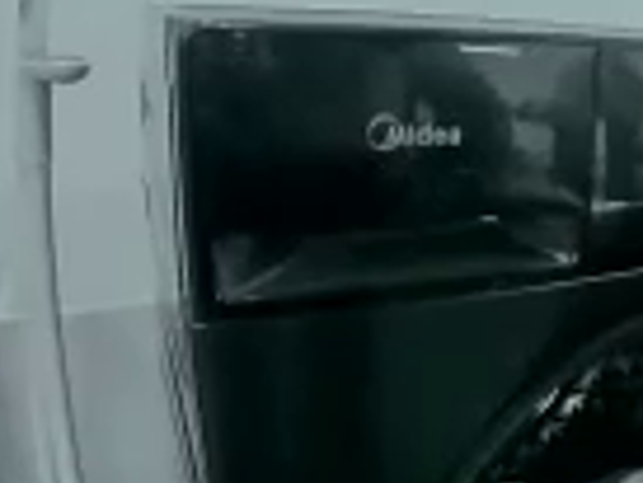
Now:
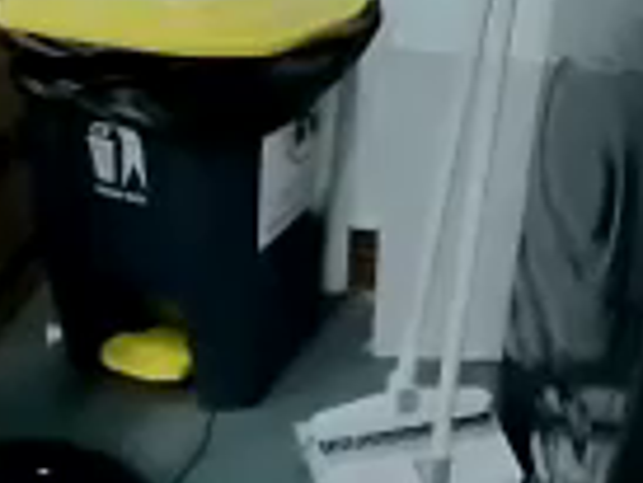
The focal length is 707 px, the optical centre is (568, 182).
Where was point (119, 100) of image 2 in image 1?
out of view
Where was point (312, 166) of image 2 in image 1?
out of view
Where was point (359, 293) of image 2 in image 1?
out of view
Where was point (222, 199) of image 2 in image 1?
out of view
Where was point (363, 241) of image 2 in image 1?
out of view
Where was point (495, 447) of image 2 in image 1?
out of view
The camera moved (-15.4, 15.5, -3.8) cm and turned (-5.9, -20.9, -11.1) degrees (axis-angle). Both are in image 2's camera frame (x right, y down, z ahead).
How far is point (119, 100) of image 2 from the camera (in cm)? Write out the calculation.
In image 1: out of view, so can't triangulate
Depth: about 71.4 cm
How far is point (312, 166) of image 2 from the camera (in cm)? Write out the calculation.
In image 1: out of view, so can't triangulate
Depth: about 97.1 cm
